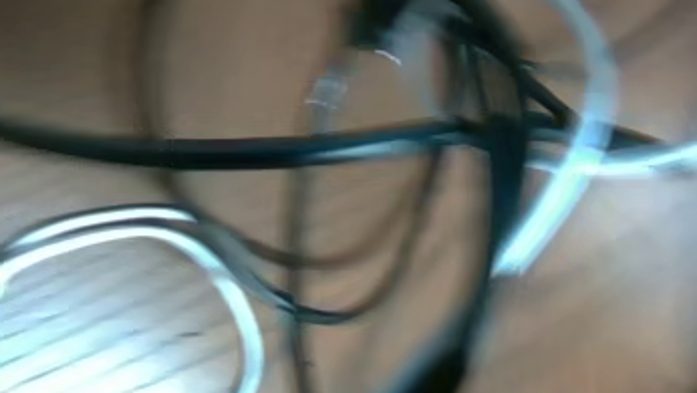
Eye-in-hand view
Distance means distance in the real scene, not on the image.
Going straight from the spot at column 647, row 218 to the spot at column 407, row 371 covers 169 millimeters.
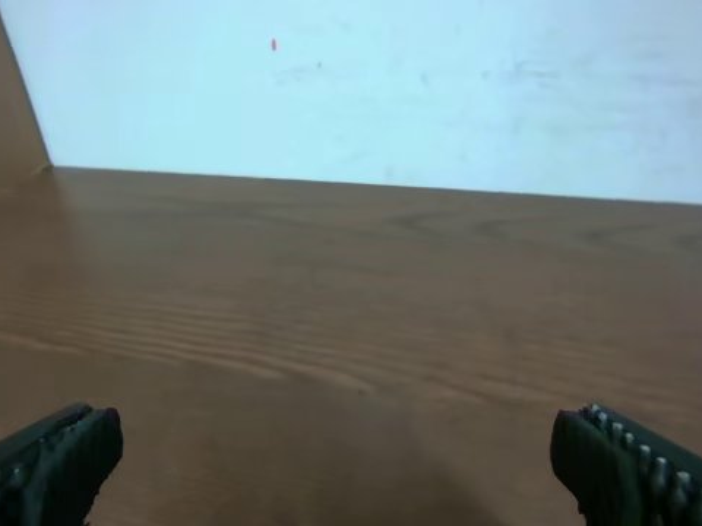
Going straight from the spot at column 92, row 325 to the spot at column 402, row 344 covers 252 millimeters.
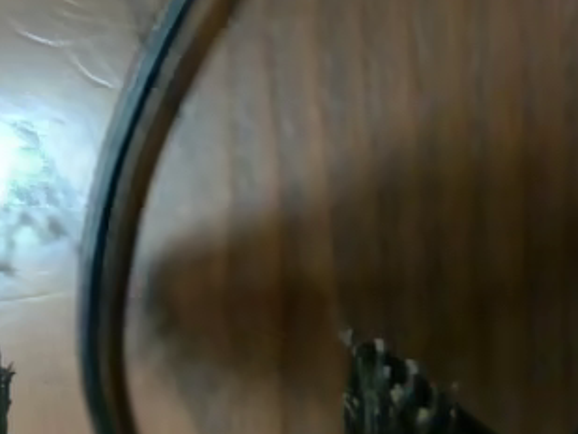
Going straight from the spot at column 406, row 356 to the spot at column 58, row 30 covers 83 millimeters.
